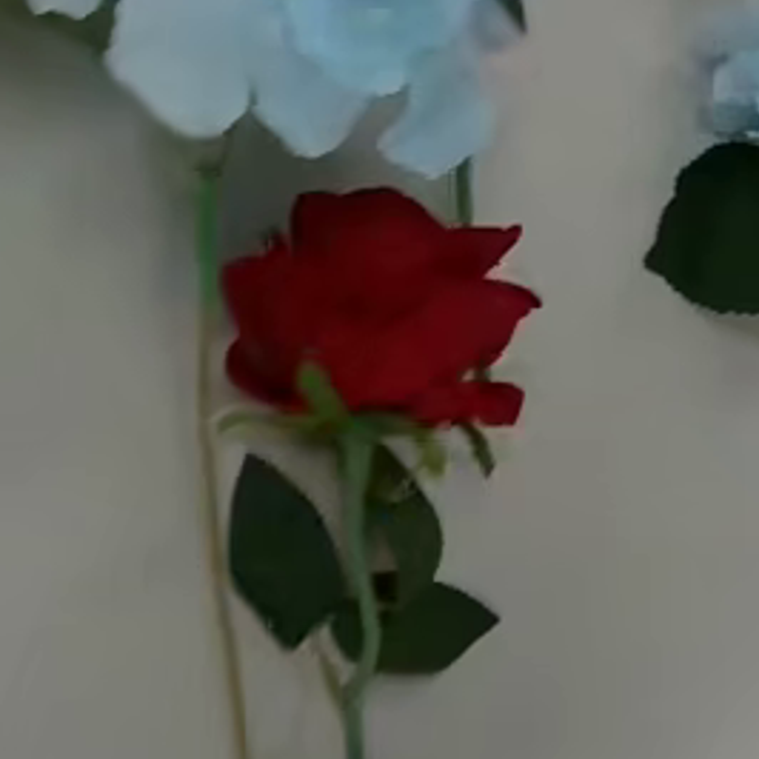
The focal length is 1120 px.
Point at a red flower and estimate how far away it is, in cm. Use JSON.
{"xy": [392, 306], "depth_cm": 29.8}
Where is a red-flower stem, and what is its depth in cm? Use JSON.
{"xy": [355, 457], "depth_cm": 31.9}
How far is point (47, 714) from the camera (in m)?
0.299
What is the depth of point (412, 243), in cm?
29.9
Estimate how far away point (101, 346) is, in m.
0.324
